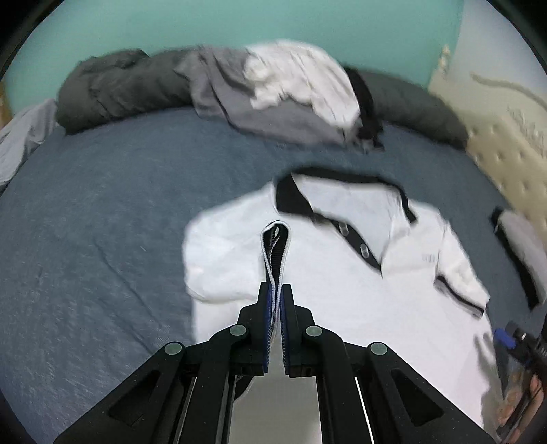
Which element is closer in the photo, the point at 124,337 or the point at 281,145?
the point at 124,337

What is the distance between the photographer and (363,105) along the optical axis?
1.714 feet

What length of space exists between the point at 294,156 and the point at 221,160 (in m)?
0.15

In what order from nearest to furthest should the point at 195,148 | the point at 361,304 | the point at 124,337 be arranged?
the point at 124,337 → the point at 361,304 → the point at 195,148

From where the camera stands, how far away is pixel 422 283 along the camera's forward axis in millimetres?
253

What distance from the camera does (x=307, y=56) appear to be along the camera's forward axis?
43.9cm

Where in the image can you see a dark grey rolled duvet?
(113, 89)

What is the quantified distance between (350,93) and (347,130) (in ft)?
0.50

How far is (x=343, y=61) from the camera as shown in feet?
2.43

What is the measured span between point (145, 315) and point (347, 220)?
0.30m

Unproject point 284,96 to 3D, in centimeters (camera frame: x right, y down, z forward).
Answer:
(2.7, -34.7, 45.9)

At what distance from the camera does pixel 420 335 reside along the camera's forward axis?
0.20 metres

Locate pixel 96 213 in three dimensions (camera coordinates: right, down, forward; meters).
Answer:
(-0.290, -0.029, 0.250)

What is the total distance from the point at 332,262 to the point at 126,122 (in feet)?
2.13

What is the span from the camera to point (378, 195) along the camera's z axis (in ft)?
1.18

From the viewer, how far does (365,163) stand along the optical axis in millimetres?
447

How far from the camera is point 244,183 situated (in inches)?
12.95

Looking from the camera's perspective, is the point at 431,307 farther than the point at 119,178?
No
